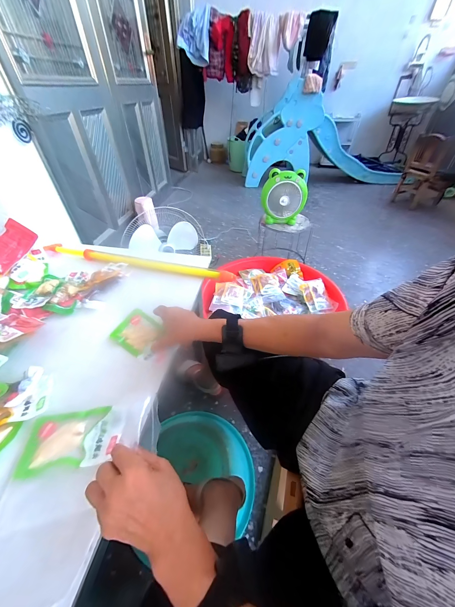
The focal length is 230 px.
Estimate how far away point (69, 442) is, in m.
0.337
